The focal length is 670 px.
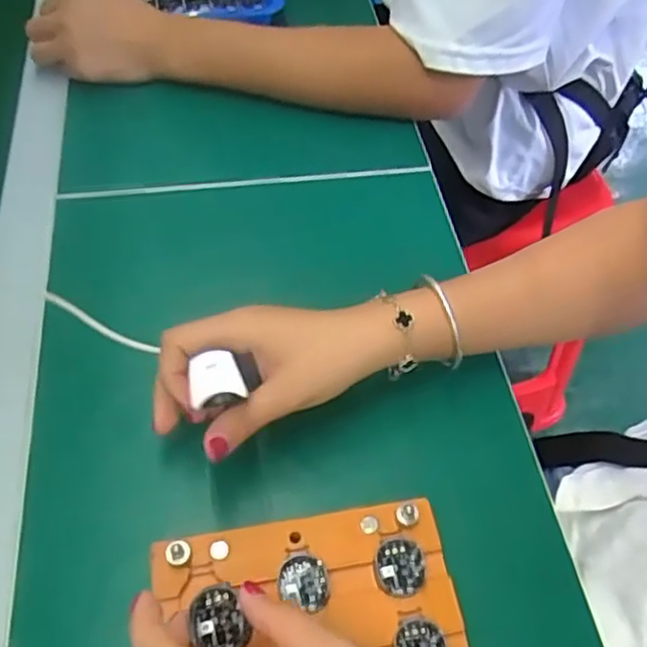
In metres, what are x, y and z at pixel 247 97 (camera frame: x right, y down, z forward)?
(-0.065, -0.192, 0.572)

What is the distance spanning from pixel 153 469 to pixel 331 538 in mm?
114

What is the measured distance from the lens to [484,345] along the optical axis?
39.6 centimetres

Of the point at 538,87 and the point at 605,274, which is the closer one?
the point at 605,274

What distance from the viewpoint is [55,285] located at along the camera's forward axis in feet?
1.624

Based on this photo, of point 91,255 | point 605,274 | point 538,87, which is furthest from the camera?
point 538,87

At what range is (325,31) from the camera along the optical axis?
1.774 feet

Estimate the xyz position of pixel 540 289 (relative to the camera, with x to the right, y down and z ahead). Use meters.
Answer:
(0.126, -0.020, 0.391)

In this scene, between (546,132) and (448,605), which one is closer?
(448,605)

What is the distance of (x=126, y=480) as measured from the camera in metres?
0.385

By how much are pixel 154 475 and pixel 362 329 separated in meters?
0.149

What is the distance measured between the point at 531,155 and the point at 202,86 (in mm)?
342

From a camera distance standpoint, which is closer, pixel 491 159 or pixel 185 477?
pixel 185 477

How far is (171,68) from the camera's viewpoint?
56.4cm

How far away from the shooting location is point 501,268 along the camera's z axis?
1.309ft

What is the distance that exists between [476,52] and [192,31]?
236 mm

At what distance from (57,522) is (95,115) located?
34.4 centimetres

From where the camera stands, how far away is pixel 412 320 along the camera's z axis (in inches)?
14.60

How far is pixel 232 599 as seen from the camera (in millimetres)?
295

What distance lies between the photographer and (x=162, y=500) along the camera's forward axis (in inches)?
15.15

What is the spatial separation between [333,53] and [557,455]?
357 mm

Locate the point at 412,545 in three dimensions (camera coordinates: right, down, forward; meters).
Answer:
(0.046, 0.116, 0.351)

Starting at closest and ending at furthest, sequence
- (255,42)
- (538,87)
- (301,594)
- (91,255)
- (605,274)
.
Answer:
1. (301,594)
2. (605,274)
3. (91,255)
4. (255,42)
5. (538,87)
